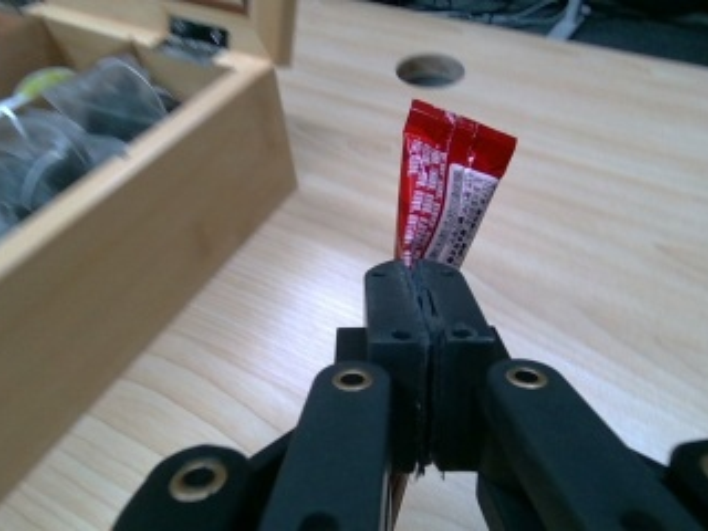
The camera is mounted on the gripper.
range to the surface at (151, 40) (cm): 23.9
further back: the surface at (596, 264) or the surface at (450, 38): surface at (450, 38)
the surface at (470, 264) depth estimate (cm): 23.1
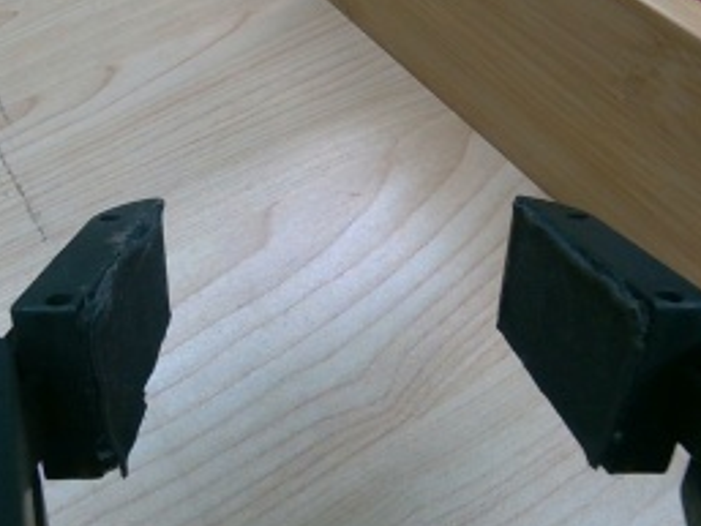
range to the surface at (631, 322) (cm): 7.9
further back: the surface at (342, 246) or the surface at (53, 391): surface at (342, 246)
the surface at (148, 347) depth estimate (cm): 9.4
